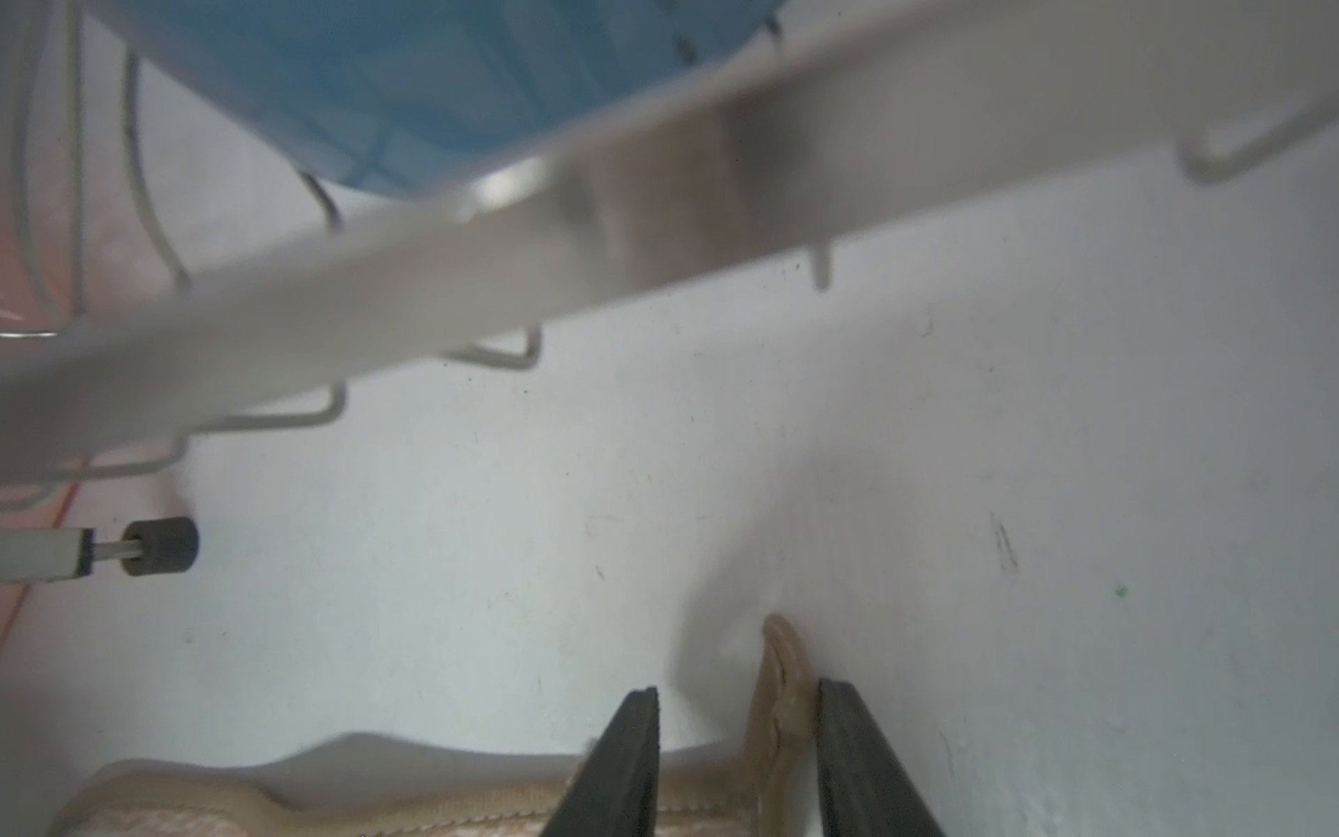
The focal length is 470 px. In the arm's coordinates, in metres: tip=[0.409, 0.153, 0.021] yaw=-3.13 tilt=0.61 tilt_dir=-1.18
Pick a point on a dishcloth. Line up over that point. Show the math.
Dishcloth: at (780, 674)
Where the gripper would land: (700, 678)
Offset right in the image ~ 0.018 m
Offset up in the image ~ 0.003 m
Image right, in the arm's axes = (cos(yaw), sin(yaw)) = (cos(-3.13), sin(-3.13)) = (-1.000, -0.012)
Image up, in the arm's axes = (-sin(yaw), cos(yaw)) = (0.012, -1.000)
Move = offset right * image right + offset up * image up = 0.018 * (-1.000, -0.012) + 0.003 * (0.012, -1.000) = (-0.018, -0.003) m
Target = tip + move = (0.409, 0.153) + (-0.018, -0.003) = (0.391, 0.150) m
Length of the move = sqrt((-0.018)**2 + (-0.003)**2) = 0.018 m
Lined up already (within 0.02 m)? 0.018 < 0.02, so yes
